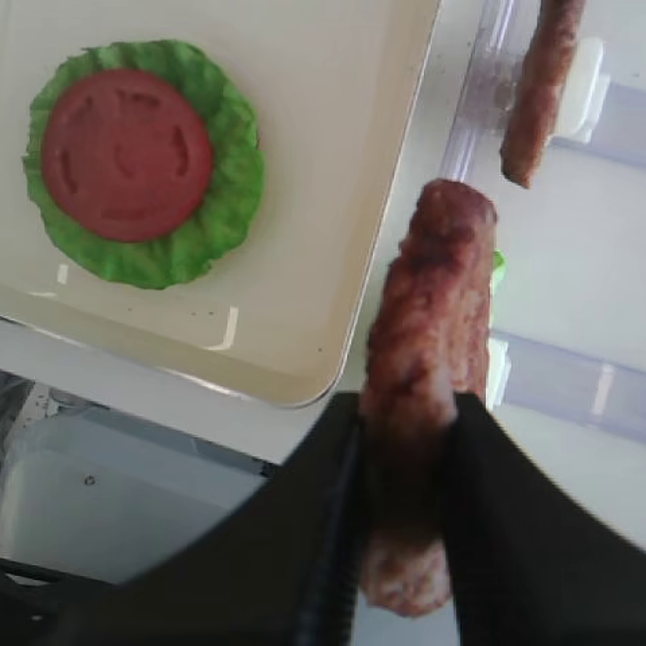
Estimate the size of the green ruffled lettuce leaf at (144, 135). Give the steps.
Actual size ≈ 11.6 cm
Edge pixels: (144, 43), (144, 287)
Size in the image = 287 - 43 = 244 px
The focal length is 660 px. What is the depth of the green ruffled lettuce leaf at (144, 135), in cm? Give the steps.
Depth = focal length * actual size / size in the image = 660 * 11.6 / 244 = 31.4 cm
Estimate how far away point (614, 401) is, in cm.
31.6
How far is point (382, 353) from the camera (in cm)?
10.2
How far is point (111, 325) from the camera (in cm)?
34.7
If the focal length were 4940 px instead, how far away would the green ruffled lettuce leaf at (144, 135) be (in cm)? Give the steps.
Depth = focal length * actual size / size in the image = 4940 * 11.6 / 244 = 234.9 cm
